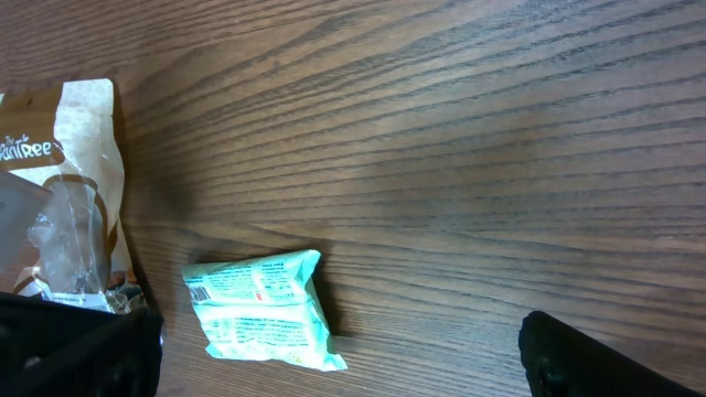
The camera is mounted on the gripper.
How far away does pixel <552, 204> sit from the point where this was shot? 174 mm
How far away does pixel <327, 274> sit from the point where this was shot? 235 mm
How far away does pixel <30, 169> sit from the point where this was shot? 275 mm
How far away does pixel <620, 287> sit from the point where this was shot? 171 mm
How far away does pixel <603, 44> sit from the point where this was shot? 151 mm
